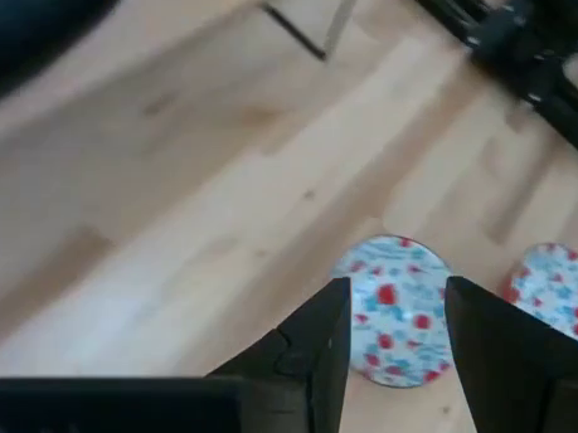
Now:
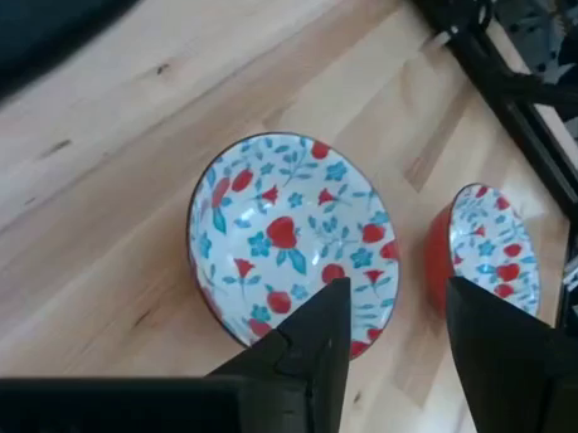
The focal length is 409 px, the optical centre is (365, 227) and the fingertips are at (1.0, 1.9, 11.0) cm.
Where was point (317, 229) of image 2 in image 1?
[409, 291]
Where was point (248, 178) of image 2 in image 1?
[361, 263]
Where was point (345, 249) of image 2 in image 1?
[429, 304]
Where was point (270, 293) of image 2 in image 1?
[379, 336]
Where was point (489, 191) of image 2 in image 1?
[557, 248]
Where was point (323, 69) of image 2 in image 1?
[416, 163]
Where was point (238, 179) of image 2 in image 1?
[354, 265]
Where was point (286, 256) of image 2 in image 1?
[389, 310]
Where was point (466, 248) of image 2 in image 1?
[545, 292]
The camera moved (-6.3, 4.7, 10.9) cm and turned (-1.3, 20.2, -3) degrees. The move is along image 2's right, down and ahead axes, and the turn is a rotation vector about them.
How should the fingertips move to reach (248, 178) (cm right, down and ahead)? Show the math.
Match in image 1: (361, 263)
Lens distortion: small
Corrected for the turn = (361, 263) rotated by (1.3, -20.2, 3) degrees = (208, 252)
Parallax in y = 252 - 178 = 74 px
Pixels from centre = 252 - 227 = 25 px
Depth = (focal length * move down - pixels from centre * move ahead) / parallax = (409 * 4.7 - 25 * 10.9) / 74 = (1922.3 - 272.5) / 74 = 1649.8 / 74 = 22.3 cm
Right of the camera = (x - centre x) * depth / focal length = (248 - 365) * 22.3 / 409 = -6.4 cm
Down from the camera = (y - centre y) * depth / focal length = (178 - 227) * 22.3 / 409 = -2.7 cm
From the fingertips = (right, down, depth) - fingertips = (-6.4, -2.7, 22.3) - (1.0, 1.9, 11.0) = (-7.4, -4.6, 11.3) cm
Would the fingertips close on that exact spot? no
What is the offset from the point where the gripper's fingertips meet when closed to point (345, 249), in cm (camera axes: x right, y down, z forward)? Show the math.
Match in image 1: (429, 304)
Lens distortion: small
Corrected for the turn = (429, 304) rotated by (1.3, -20.2, 3) degrees = (279, 294)
Parallax in x = 279 - 345 = -66 px
Pixels from centre = 279 - 365 = -86 px
Depth = (focal length * move right - pixels from centre * move ahead) / parallax = (409 * (-6.3) - (-86) * 10.9) / (-66) = (-2576.7 - (-937.4)) / (-66) = -1639.3 / (-66) = 24.8 cm
Right of the camera = (x - centre x) * depth / focal length = (345 - 365) * 24.8 / 409 = -1.2 cm
Down from the camera = (y - centre y) * depth / focal length = (249 - 227) * 24.8 / 409 = 1.3 cm
From the fingertips = (right, down, depth) - fingertips = (-1.2, 1.3, 24.8) - (1.0, 1.9, 11.0) = (-2.2, -0.6, 13.8) cm
Would the fingertips close on that exact spot? no
